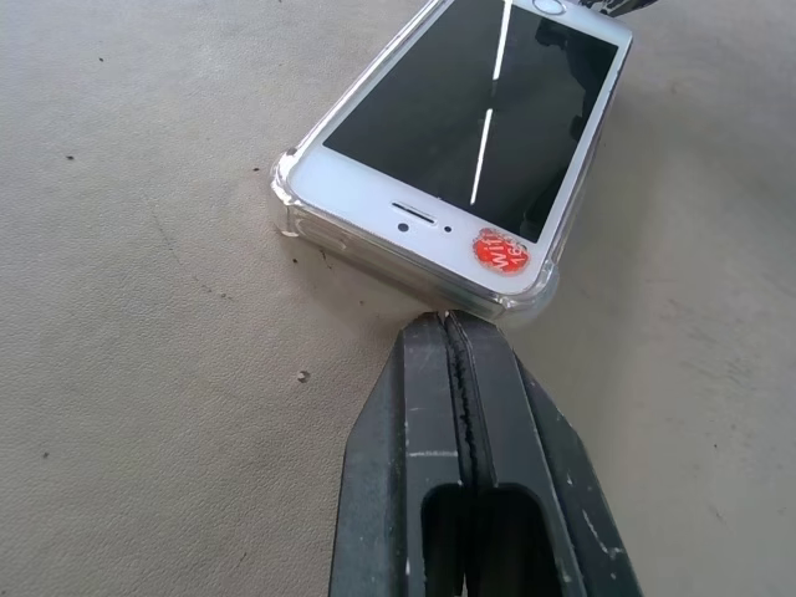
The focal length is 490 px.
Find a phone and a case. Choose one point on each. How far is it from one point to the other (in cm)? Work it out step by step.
Phone: at (438, 177), depth ≈ 10.6 cm
Case: at (443, 289), depth ≈ 9.6 cm
Offset in the image plane ≈ 2.4 cm
Depth offset = 10.6 - 9.6 = 1.0 cm
Distance = sqrt(offset in the image plane^2 + depth offset^2) = sqrt(2.4^2 + 1.0^2) = 2.6 cm
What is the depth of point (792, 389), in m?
0.120
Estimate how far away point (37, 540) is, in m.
0.074
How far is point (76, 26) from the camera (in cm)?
12.3
